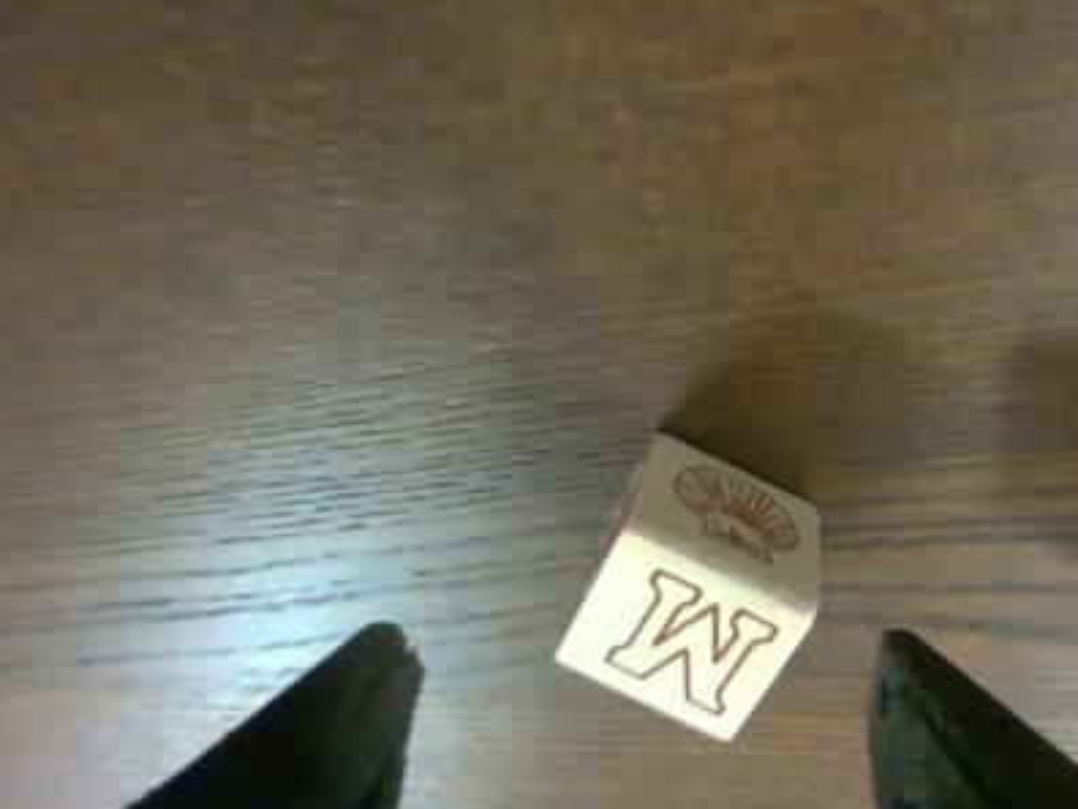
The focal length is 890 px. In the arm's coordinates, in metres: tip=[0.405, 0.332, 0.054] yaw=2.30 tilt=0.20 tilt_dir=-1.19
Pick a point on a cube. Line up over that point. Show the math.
Cube: pixel (700, 597)
Spot straight below the gripper: (679, 507)
Offset right in the image ≈ 0.004 m
Offset up in the image ≈ -0.010 m
Image right, in the arm's axes = (cos(yaw), sin(yaw)) = (cos(2.30), sin(2.30)) = (-0.666, 0.746)
Image up, in the arm's axes = (-sin(yaw), cos(yaw)) = (-0.746, -0.666)
Move = offset right × image right + offset up × image up = 0.004 × (-0.666, 0.746) + (-0.010) × (-0.746, -0.666) = (0.005, 0.010) m
Goal = tip + move = (0.405, 0.332) + (0.005, 0.010) = (0.410, 0.342) m
Length of the move = √(0.005² + 0.010²) = 0.011 m
Lined up to begin with (within 0.02 m)? 0.011 < 0.02, so yes
